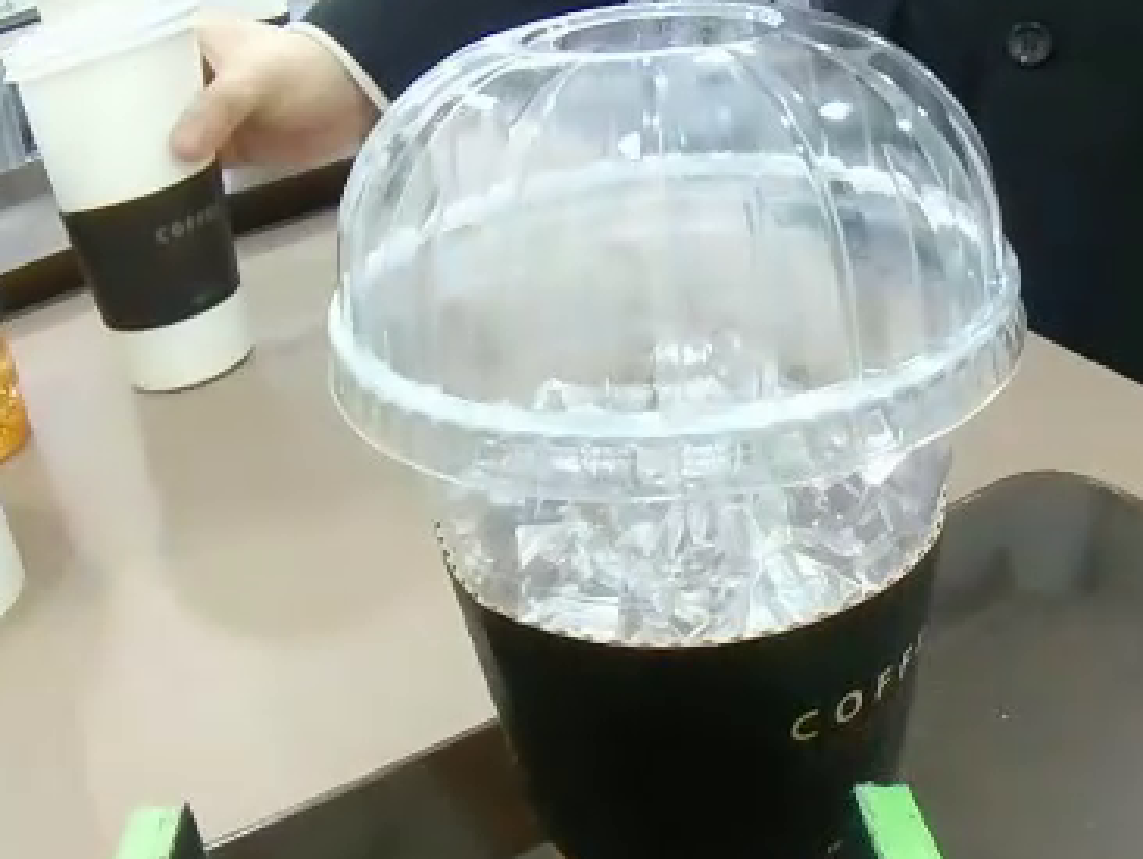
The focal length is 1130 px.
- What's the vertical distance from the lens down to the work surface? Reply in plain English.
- It's 21.4 centimetres up.
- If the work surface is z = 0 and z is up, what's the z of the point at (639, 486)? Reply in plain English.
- It's 14.6 centimetres up.
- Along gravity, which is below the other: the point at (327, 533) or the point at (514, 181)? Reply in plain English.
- It's the point at (327, 533).
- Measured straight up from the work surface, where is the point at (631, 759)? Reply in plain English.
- It's 9.7 centimetres up.
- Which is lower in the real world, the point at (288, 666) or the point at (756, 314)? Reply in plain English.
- It's the point at (288, 666).
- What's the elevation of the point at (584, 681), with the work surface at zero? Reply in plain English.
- Its height is 11.2 centimetres.
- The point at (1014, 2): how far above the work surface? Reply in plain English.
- It's 12.5 centimetres up.
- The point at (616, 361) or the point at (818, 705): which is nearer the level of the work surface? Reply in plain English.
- It's the point at (818, 705).
